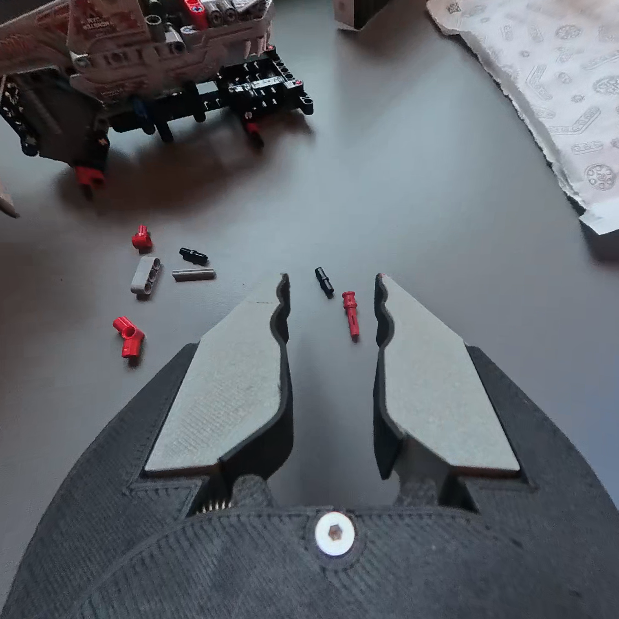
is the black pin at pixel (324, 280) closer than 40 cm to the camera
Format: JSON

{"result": true}

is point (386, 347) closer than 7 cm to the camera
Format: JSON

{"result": false}

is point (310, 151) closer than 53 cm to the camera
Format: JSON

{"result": true}

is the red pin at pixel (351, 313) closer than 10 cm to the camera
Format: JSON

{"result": false}

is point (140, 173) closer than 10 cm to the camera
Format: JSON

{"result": false}

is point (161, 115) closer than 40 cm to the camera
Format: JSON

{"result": true}

